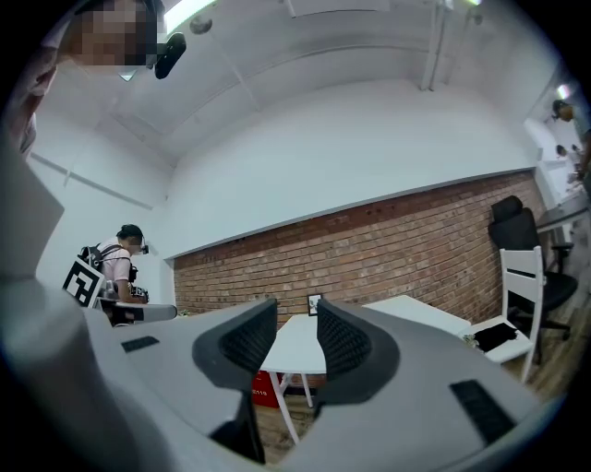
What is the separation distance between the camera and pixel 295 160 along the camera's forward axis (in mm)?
1079

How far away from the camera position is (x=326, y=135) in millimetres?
1056

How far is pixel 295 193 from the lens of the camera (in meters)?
1.008

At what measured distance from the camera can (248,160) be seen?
1252mm

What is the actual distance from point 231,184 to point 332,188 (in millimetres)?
957

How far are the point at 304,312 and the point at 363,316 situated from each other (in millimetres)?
998

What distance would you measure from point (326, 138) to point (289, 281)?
4.005 feet

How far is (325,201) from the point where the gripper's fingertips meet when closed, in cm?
88.6

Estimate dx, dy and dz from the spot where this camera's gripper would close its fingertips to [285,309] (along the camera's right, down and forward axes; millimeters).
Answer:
(-74, 513, 861)

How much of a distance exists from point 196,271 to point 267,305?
5.564 ft

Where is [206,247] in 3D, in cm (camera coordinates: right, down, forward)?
(-88.5, 13.3, 122.4)

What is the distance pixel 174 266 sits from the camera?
4.914 ft

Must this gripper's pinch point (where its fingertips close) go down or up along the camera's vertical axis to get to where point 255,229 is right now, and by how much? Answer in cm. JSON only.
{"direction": "up", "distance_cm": 9.1}

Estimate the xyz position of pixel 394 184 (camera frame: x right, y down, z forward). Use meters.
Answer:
(0.667, -0.335, 0.804)

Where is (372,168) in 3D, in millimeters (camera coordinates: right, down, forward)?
(547, -475, 875)

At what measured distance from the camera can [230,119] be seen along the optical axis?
1537mm

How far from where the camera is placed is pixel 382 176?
84.1 cm

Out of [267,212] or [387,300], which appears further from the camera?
[267,212]

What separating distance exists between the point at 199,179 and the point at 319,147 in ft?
4.847

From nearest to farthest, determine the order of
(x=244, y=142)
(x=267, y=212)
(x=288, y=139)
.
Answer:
1. (x=267, y=212)
2. (x=288, y=139)
3. (x=244, y=142)

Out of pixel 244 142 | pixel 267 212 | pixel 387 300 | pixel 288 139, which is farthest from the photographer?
pixel 244 142

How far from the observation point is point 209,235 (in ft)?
3.888

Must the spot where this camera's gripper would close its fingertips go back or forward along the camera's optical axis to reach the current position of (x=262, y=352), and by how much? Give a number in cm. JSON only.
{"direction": "back", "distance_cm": 2.2}

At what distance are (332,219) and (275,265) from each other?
56.9cm

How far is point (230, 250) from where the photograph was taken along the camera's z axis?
1244mm

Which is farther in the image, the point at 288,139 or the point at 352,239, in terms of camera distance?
the point at 288,139

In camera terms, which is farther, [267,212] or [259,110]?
[259,110]
